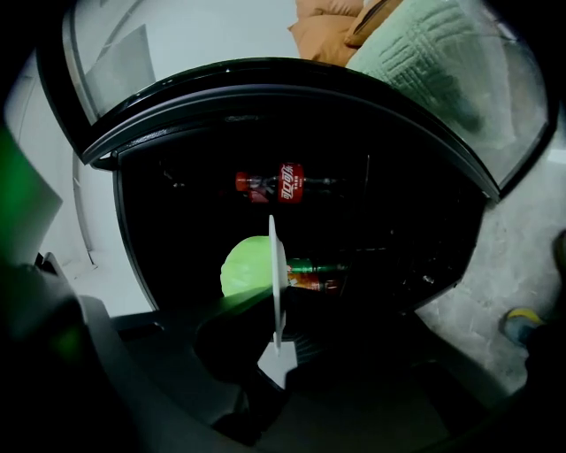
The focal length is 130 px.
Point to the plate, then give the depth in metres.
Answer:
(276, 284), 0.096 metres

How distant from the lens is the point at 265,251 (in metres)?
0.12

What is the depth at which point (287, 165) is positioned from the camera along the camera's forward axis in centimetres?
15.9

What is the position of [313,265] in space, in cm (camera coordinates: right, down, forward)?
(7.4, 10.2, 31.5)

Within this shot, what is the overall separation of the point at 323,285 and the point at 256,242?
0.21 m

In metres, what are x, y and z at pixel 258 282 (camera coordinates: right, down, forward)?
(-0.022, 0.052, 0.113)

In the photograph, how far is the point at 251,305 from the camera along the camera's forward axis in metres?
0.07

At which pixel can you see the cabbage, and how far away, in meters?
(244, 269), 0.119 meters

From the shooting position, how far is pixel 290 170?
158 millimetres

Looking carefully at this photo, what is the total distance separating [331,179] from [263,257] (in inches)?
5.06

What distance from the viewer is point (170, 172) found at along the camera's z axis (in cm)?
15.9

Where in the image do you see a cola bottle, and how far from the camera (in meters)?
(287, 186), 0.160 meters

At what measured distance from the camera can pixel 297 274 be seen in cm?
28.7

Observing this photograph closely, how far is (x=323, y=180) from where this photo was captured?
165 millimetres

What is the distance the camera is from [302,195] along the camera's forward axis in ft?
0.56
